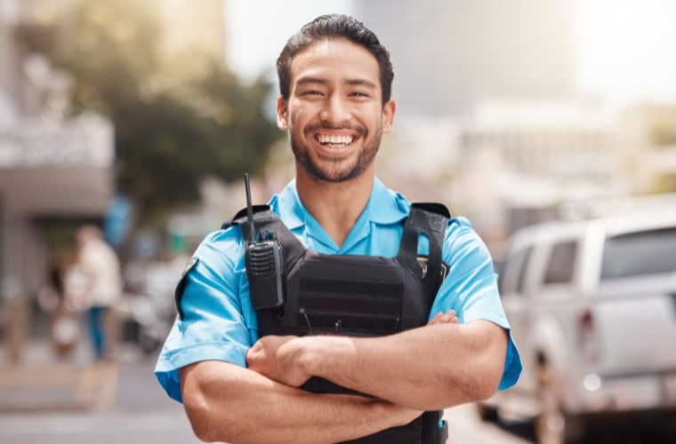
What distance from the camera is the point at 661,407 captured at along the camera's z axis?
26.3 ft

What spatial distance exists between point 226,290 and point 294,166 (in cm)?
38

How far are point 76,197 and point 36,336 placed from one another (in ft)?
29.8

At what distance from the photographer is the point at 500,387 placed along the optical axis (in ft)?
9.17

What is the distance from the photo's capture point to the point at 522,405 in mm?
9898

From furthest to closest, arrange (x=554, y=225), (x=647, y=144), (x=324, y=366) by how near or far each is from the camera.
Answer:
(x=647, y=144) > (x=554, y=225) > (x=324, y=366)

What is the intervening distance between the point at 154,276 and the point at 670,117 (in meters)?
58.8

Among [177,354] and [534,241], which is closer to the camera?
[177,354]

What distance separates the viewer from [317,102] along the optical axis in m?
2.72

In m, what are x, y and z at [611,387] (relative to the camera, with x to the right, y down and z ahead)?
(1.97, 1.19, 8.06)

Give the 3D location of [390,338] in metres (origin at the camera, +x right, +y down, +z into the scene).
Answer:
(0.12, 0.27, 2.57)

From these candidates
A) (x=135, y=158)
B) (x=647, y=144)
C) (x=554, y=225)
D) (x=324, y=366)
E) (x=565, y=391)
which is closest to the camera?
(x=324, y=366)

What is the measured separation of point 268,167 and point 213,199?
35.8 meters

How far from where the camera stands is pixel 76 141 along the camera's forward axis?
22141 millimetres

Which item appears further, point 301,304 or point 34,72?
point 34,72

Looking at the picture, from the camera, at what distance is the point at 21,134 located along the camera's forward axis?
71.6ft

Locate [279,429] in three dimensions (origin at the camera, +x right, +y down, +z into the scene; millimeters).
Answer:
(-133, 473, 2557)

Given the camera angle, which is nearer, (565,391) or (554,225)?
(565,391)

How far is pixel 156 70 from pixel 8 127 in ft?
41.4

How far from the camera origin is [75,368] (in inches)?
581

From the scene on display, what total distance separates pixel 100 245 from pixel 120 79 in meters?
16.9

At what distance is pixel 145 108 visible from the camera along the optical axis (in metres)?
33.3

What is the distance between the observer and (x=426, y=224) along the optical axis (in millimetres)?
2717
